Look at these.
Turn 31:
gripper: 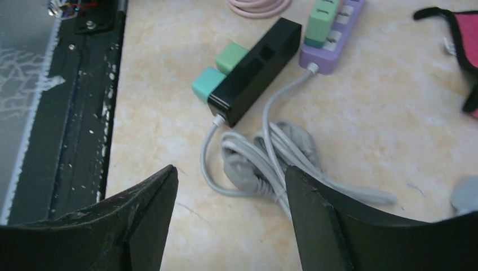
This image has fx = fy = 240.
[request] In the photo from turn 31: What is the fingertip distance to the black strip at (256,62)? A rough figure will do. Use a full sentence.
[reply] Measured at the fingertips, my distance to the black strip at (256,62) is 0.18 metres.
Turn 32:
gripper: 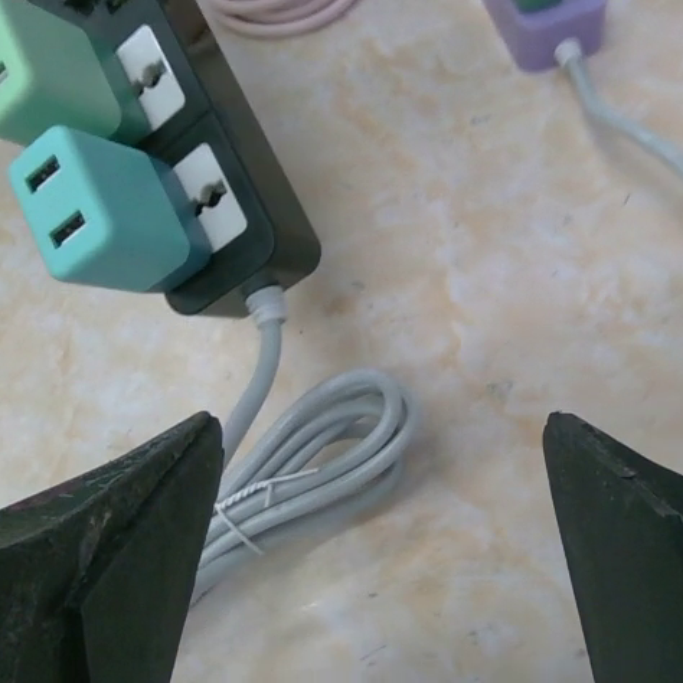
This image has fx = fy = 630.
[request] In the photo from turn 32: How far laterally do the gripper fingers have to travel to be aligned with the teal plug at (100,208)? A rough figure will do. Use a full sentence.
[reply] The left-right offset of the teal plug at (100,208) with respect to the end effector is 0.08 metres left.
